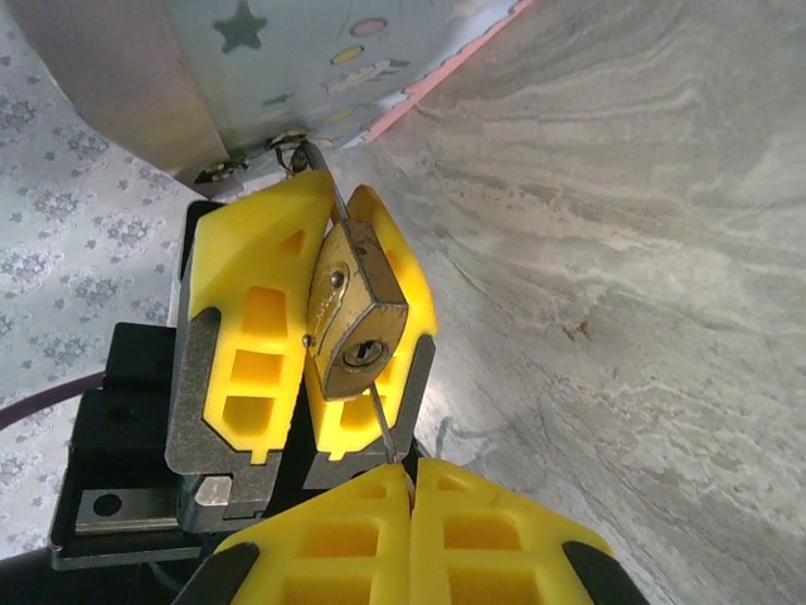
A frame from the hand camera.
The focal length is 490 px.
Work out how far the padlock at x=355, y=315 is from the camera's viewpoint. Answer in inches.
Its depth is about 3.6 inches.
